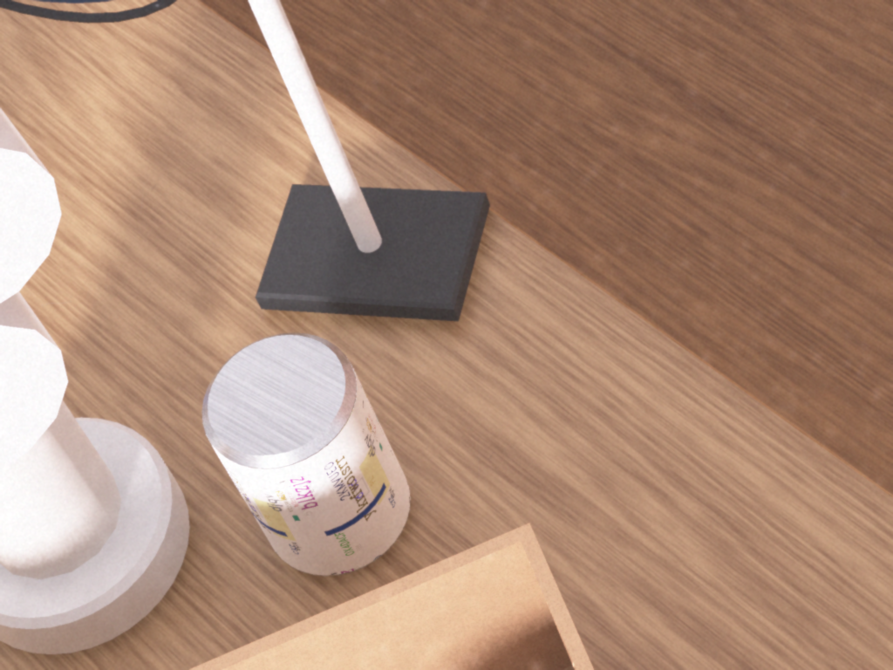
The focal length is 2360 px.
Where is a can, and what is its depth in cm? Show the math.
Pixel: (307, 453)
Edge pixels: (238, 490), (377, 420)
Span in pixels = √((377 − 238)² + (490 − 420)²) = 156 px
True span ≈ 7.3 cm
Depth = focal length × true span ÷ span in pixels = 2360 × 7.3 ÷ 156 = 110.4 cm
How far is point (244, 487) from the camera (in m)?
1.093
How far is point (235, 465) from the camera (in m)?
1.075
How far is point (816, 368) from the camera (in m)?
2.029
